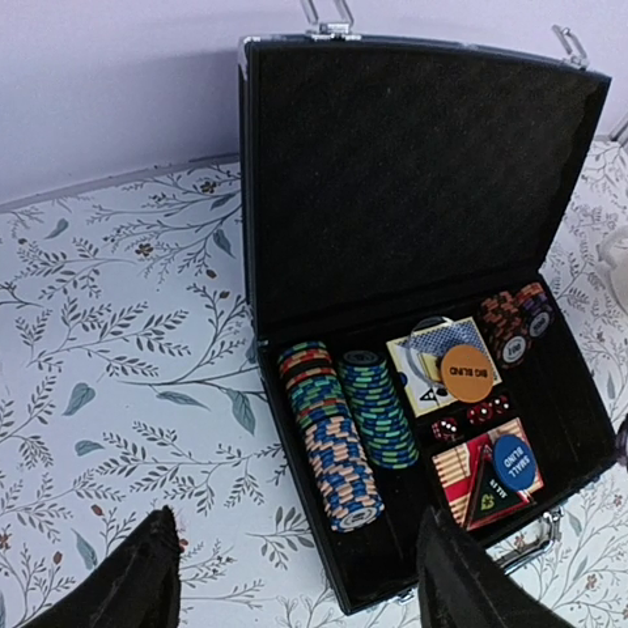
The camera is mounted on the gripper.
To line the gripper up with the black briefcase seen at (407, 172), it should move 2.8 in right and 1.9 in up.
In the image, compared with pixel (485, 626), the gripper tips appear higher.
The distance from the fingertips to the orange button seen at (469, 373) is 10.9 in.
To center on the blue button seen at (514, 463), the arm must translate right.
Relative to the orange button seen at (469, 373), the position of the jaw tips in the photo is lower.
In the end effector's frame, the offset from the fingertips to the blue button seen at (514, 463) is 6.7 in right, 6.1 in down and 6.4 in forward.
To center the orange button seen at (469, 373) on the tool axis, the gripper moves 5.3 in right and 4.1 in down.
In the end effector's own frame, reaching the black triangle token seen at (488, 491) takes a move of 5.7 in right, 6.7 in down and 5.9 in forward.
